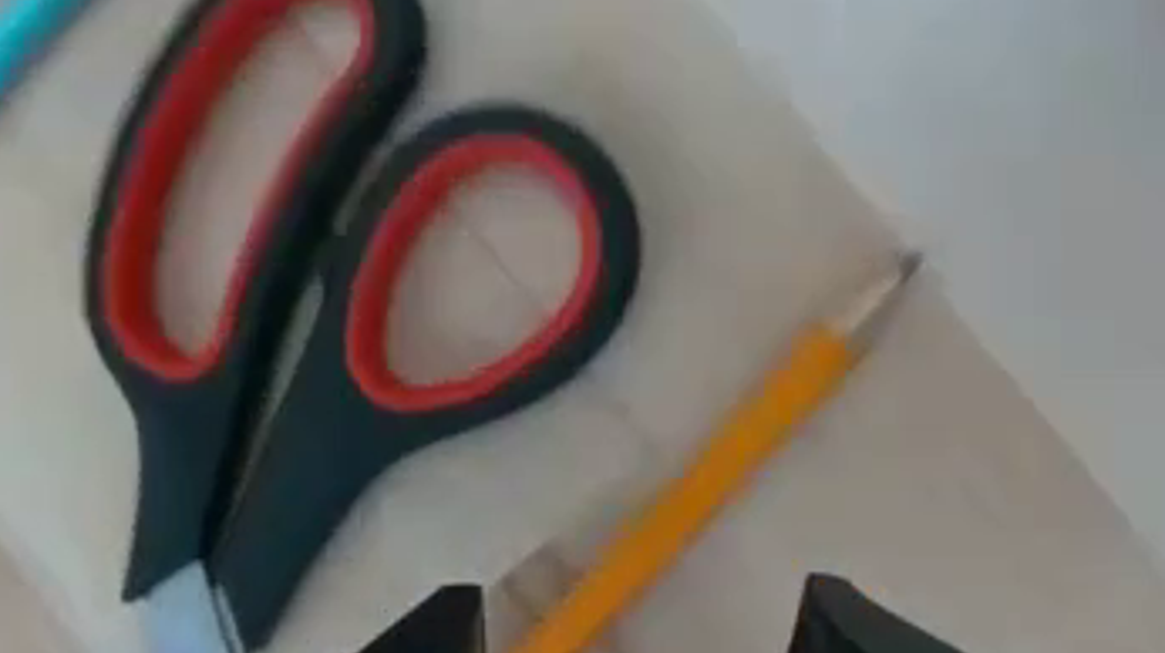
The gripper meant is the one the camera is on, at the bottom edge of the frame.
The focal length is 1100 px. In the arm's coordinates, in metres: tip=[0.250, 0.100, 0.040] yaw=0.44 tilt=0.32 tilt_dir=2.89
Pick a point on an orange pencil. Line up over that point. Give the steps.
Orange pencil: pixel (691, 496)
Spot straight below the gripper: (686, 526)
Error right in the image ≈ 0.001 m
Error up in the image ≈ 0.005 m
Image right, in the arm's axes = (cos(yaw), sin(yaw)) = (cos(0.44), sin(0.44)) = (0.905, 0.426)
Image up, in the arm's axes = (-sin(yaw), cos(yaw)) = (-0.426, 0.905)
Move = error right · image right + error up · image up = 0.001 · (0.905, 0.426) + 0.005 · (-0.426, 0.905) = (-0.001, 0.005) m
Target = tip + move = (0.250, 0.100) + (-0.001, 0.005) = (0.249, 0.105) m
Length of the move = √((-0.001)² + 0.005²) = 0.005 m
Lined up before moving (within 0.02 m)? 0.005 < 0.02, so yes
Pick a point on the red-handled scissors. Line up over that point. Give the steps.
Red-handled scissors: pixel (321, 270)
Spot straight below the gripper: (686, 526)
Error right in the image ≈ -0.052 m
Error up in the image ≈ 0.035 m
Image right, in the arm's axes = (cos(yaw), sin(yaw)) = (cos(0.44), sin(0.44)) = (0.905, 0.426)
Image up, in the arm's axes = (-sin(yaw), cos(yaw)) = (-0.426, 0.905)
Move = error right · image right + error up · image up = -0.052 · (0.905, 0.426) + 0.035 · (-0.426, 0.905) = (-0.062, 0.010) m
Target = tip + move = (0.250, 0.100) + (-0.062, 0.010) = (0.188, 0.110) m
Length of the move = √((-0.062)² + 0.010²) = 0.063 m
Lined up before moving (within 0.02 m)? 0.063 ≥ 0.02, so no
